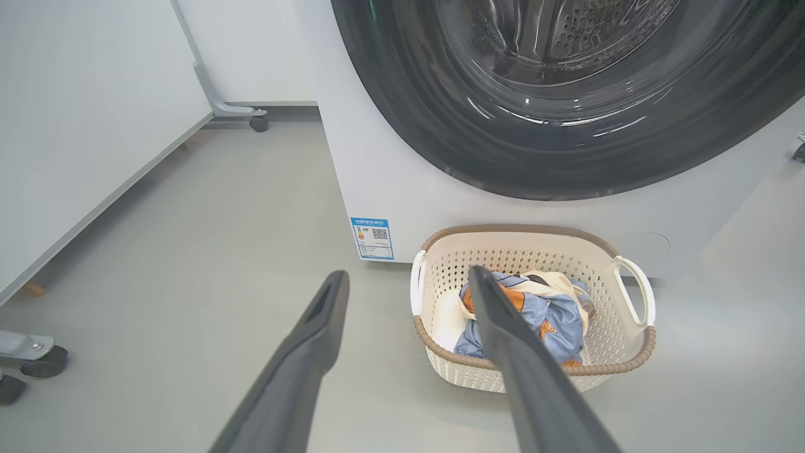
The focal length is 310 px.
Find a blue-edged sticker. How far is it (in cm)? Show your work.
Position in the image: (372, 238)
Endpoints: (355, 241), (389, 235)
Size in pixels = √((389 − 355)² + (241 − 235)²) = 35 px
Physical size ≈ 6.6 cm
Distance from the camera = focal length × physical size / size in pixels = 310 × 6.6 / 35 = 58.5 cm
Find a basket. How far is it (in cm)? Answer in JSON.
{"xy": [535, 258], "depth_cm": 51.1}
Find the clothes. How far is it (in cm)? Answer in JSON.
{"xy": [554, 320], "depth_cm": 42.4}
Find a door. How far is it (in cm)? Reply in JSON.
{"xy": [503, 144], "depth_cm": 37.1}
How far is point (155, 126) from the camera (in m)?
0.86
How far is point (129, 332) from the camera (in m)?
0.56
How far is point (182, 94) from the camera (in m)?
0.94
